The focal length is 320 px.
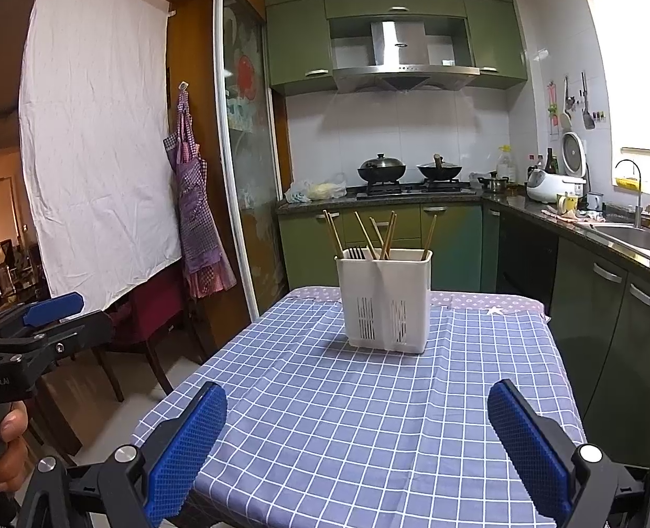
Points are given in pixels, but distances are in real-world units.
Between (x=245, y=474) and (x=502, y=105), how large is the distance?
2.749m

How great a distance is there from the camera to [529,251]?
1.227 meters

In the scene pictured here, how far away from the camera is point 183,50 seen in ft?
4.133

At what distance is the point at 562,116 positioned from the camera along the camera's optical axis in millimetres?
1437

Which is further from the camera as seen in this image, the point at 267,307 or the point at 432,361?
the point at 267,307

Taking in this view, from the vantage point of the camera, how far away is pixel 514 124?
6.544 feet

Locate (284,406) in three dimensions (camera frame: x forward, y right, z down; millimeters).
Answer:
(413, -59, 195)

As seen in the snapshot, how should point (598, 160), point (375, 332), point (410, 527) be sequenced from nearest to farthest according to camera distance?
point (410, 527) → point (375, 332) → point (598, 160)

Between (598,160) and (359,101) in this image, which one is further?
(359,101)

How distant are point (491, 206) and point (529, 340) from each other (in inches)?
54.73

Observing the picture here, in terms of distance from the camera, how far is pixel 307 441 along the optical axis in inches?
13.62

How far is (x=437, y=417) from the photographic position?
35.0 cm

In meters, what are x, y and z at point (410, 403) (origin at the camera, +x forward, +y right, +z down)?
(0.384, 0.110, 0.181)

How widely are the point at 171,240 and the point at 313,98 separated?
1560mm

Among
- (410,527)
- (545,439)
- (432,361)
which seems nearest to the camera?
(545,439)

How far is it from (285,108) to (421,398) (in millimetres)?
2407

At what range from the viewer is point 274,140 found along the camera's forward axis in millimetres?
2079

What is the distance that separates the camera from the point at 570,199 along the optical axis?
3.294ft

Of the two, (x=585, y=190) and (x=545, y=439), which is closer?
(x=545, y=439)

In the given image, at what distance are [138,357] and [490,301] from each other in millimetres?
2249

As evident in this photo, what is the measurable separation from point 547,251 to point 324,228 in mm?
1288

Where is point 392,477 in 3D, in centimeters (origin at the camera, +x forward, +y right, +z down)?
(27.6, 6.6, 22.0)

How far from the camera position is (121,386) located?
1.653m
